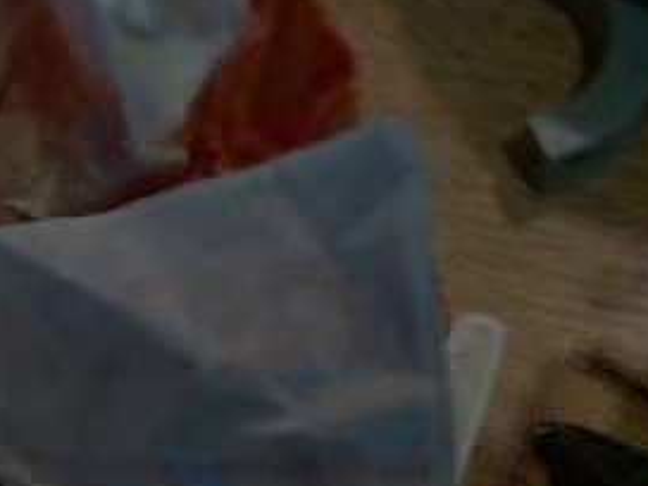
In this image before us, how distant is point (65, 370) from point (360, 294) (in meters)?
0.03

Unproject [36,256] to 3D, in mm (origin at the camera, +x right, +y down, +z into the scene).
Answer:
(-25, 1, 82)

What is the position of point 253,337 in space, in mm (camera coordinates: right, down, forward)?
(-6, 8, 79)

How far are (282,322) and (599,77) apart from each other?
0.08 m

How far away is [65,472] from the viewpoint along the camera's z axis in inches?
3.08

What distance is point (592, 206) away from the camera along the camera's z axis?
5.31 inches

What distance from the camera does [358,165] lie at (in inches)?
3.36

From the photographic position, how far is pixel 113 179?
3.67 inches

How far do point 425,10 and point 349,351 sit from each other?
0.09 metres

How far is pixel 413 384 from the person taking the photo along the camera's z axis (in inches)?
3.14

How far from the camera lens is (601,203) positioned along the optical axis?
13.5cm

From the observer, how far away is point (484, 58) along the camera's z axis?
147 mm

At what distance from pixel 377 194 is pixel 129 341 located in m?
0.03

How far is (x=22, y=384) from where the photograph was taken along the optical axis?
0.261ft

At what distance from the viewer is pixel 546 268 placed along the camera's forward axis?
0.13m

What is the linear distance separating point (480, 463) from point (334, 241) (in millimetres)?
37

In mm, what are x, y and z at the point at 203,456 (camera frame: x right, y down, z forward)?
(-10, 17, 77)

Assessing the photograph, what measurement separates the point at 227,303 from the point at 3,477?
0.080ft
